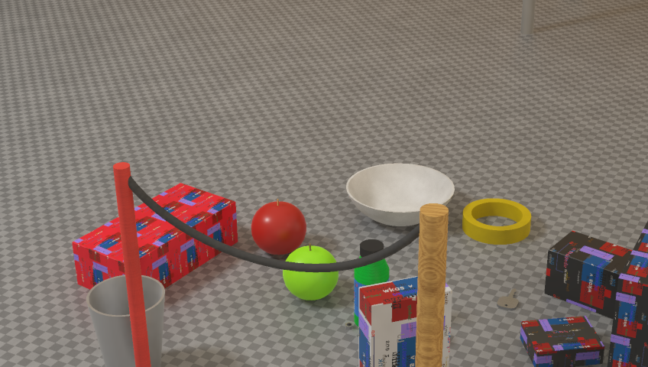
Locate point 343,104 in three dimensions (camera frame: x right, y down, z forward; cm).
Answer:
(3.7, -15.1, 206.2)

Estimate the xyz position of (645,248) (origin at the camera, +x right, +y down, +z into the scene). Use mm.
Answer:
(341, 69, 1147)

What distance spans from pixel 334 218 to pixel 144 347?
0.58 metres

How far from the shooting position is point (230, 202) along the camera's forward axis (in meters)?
1.56

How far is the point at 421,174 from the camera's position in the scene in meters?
1.71

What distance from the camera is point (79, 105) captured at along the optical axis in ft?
6.81

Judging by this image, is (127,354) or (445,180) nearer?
(127,354)

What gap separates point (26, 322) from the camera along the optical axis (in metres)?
1.42

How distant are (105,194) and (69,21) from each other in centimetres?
92.9

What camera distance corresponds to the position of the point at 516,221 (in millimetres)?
1636

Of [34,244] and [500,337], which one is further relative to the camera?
[34,244]

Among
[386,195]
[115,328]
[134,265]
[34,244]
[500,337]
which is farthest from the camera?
[386,195]

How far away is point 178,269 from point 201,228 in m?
0.07

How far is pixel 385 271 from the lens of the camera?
1.36 metres

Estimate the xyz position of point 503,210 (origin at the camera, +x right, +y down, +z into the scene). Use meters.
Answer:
(0.273, 0.041, 1.648)

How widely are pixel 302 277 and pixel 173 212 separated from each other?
23.8 centimetres

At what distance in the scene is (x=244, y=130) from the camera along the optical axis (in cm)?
195.9

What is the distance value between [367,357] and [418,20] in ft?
4.88

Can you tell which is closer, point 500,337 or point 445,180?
point 500,337

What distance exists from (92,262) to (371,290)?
48.6 cm

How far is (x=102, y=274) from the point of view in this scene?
1451 mm

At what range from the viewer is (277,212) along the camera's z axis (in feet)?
5.01

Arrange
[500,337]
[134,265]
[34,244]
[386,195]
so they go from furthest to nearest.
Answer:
[386,195] → [34,244] → [500,337] → [134,265]
